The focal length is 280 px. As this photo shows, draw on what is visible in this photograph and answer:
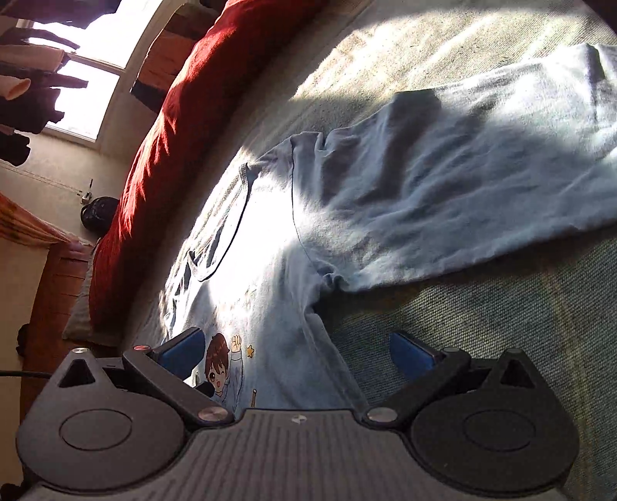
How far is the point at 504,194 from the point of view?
0.115m

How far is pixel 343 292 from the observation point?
177mm

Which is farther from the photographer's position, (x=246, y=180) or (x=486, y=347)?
(x=246, y=180)

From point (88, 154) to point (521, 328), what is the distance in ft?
9.636

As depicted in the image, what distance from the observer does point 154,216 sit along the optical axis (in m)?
0.676

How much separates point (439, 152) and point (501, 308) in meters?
0.098

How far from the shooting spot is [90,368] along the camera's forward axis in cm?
6.5

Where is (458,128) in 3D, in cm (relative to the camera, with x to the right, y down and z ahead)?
(9.8, -8.3, 14.1)

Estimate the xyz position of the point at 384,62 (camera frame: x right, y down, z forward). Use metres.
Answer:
(0.081, -0.190, 0.213)

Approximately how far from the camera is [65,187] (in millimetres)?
1669

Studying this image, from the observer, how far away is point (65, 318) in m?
1.192

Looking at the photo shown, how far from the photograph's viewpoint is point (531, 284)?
0.320ft

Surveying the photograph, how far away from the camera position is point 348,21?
285 millimetres

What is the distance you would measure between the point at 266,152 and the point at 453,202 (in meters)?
0.248

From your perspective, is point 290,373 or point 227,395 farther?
point 227,395

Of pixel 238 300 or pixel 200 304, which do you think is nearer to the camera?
pixel 238 300

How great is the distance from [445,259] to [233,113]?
524mm

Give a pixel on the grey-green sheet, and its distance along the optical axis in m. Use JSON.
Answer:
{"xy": [501, 328], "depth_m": 0.105}
